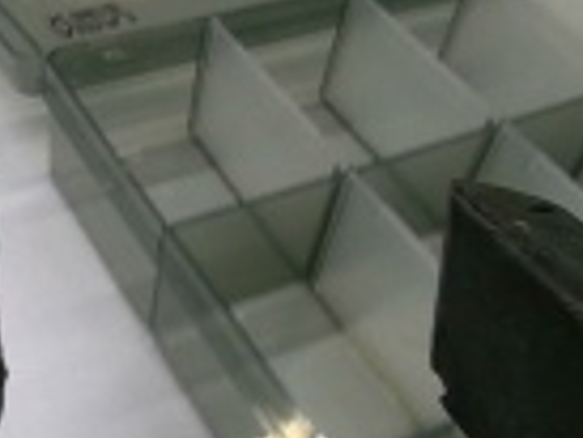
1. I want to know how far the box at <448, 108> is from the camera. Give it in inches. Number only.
10.1
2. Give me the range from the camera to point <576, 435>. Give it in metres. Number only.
0.085
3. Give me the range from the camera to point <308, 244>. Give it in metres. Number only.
0.232
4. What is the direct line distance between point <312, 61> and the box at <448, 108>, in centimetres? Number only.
5.1
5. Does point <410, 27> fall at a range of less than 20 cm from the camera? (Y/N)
N.
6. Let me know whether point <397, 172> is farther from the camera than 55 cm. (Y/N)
N.
